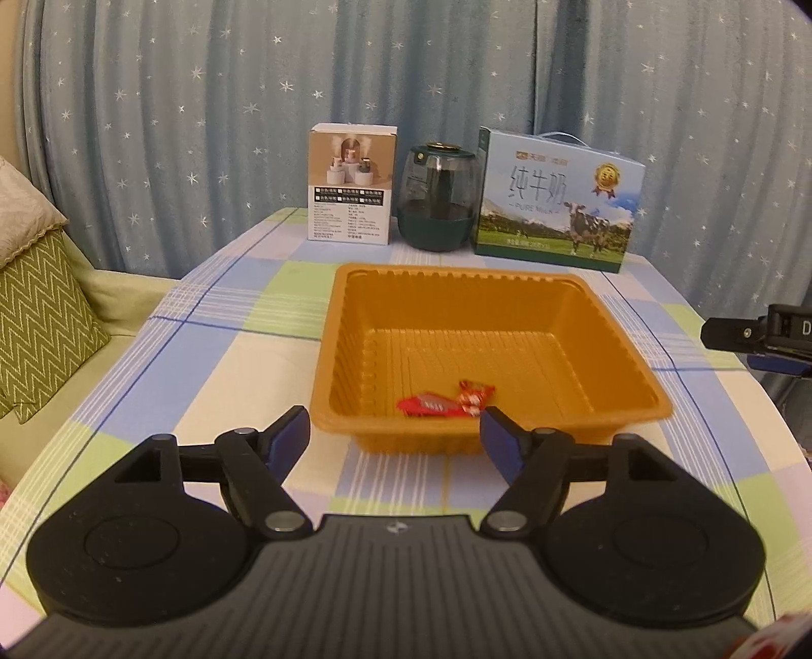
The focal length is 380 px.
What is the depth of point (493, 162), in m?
0.518
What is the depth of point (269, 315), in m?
0.412
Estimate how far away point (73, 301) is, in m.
0.720
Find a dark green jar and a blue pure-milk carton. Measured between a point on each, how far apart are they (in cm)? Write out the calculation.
Dark green jar: pixel (438, 197), depth ~ 54.1 cm
Blue pure-milk carton: pixel (556, 202), depth ~ 53.7 cm
Difference in the image plane ~ 19.0 cm
Depth difference = 54.1 - 53.7 = 0.4 cm
Total distance = sqrt(difference in the image plane**2 + depth difference**2) = sqrt(19.0**2 + 0.4**2) = 19.0 cm
